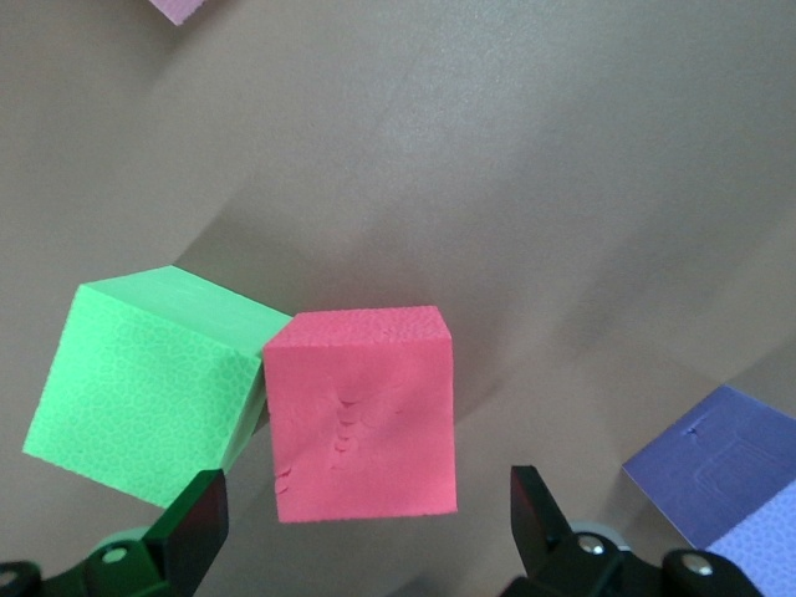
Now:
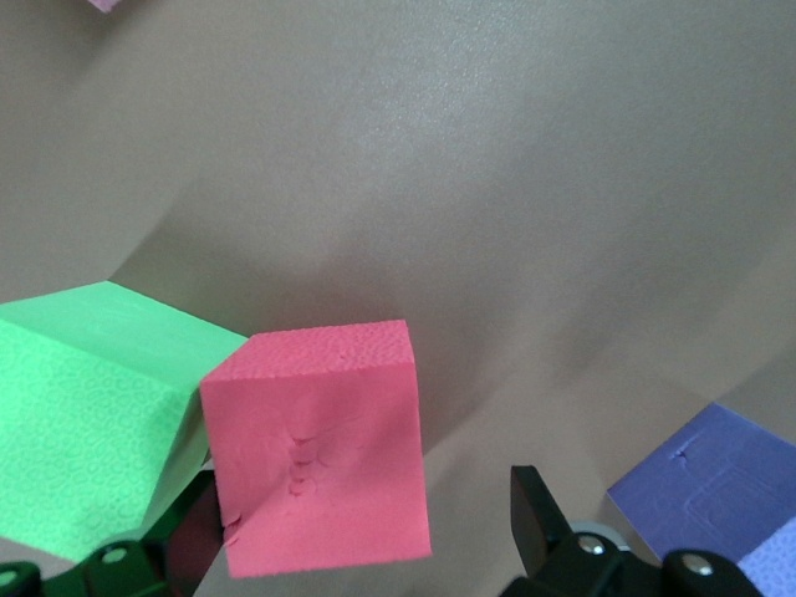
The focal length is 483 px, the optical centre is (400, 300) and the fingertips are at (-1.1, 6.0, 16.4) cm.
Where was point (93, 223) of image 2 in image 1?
[161, 213]
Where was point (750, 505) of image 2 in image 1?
[755, 472]
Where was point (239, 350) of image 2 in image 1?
[289, 325]
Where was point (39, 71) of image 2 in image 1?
[118, 77]
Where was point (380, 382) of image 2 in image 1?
[420, 354]
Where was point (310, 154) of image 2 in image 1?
[356, 152]
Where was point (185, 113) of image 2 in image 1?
[245, 115]
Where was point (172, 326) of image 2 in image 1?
[233, 305]
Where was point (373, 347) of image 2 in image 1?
[412, 326]
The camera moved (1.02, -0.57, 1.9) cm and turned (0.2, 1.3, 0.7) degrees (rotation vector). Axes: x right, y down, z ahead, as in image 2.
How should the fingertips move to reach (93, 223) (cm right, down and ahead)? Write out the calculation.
In image 1: (161, 213)
Lens distortion: small
Corrected for the turn = (161, 213) rotated by (-0.2, -1.3, -0.7) degrees = (146, 217)
Parallax in x = 146 - 93 = 53 px
Pixels from centre = 146 - 400 = -254 px
Depth = (focal length · move right - pixels from centre · move ahead) / parallax = (483 · 1.02 - (-254) · 1.9) / 53 = (492.66 - (-482.6)) / 53 = 975.26 / 53 = 18.4 cm
Right of the camera = (x - centre x) · depth / focal length = (93 - 400) · 18.4 / 483 = -11.7 cm
Down from the camera = (y - centre y) · depth / focal length = (223 - 300) · 18.4 / 483 = -2.9 cm
From the fingertips = (right, down, depth) - fingertips = (-11.7, -2.9, 18.4) - (-1.1, 6.0, 16.4) = (-10.6, -8.9, 2.0) cm
Would closing now pinch that exact spot? no
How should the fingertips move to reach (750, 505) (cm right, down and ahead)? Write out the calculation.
In image 1: (755, 472)
Lens distortion: small
Corrected for the turn = (755, 472) rotated by (-0.2, -1.3, -0.7) degrees = (741, 467)
Parallax in y = 467 - 505 = -38 px
Pixels from centre = 467 - 300 = 167 px
Depth = (focal length · move down - pixels from centre · move ahead) / parallax = (483 · (-0.57) - 167 · 1.9) / (-38) = (-275.31 - 317.3) / (-38) = -592.61 / (-38) = 15.6 cm
Right of the camera = (x - centre x) · depth / focal length = (750 - 400) · 15.6 / 483 = 11.3 cm
Down from the camera = (y - centre y) · depth / focal length = (505 - 300) · 15.6 / 483 = 6.6 cm
From the fingertips = (right, down, depth) - fingertips = (11.3, 6.6, 15.6) - (-1.1, 6.0, 16.4) = (12.4, 0.6, -0.8) cm
Would closing now pinch that exact spot? no
